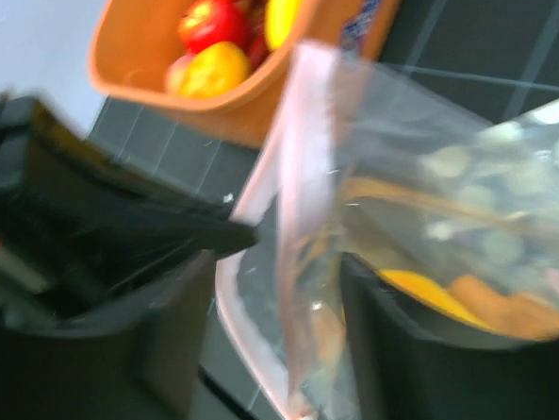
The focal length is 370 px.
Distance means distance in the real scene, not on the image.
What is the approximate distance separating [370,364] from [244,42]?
16.91 inches

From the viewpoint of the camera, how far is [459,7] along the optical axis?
0.367 metres

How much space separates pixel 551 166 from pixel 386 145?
135mm

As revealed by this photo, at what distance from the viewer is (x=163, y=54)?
1.499 feet

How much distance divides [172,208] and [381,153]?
0.239 metres

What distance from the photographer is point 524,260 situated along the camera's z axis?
0.937 ft

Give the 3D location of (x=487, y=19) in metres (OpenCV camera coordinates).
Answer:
(0.199, -0.182, 0.349)

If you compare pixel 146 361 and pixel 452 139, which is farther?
pixel 452 139

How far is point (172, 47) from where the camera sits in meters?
0.464

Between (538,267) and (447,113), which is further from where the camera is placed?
(447,113)

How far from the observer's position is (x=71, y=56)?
0.664 metres

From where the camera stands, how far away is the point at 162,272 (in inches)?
7.13

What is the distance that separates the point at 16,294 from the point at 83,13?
0.690 meters

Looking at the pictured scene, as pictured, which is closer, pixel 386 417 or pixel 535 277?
pixel 386 417

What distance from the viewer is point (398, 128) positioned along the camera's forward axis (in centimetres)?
35.7

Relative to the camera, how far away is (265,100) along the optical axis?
11.09 inches

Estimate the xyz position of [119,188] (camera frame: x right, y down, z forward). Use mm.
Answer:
(-71, -10, 163)
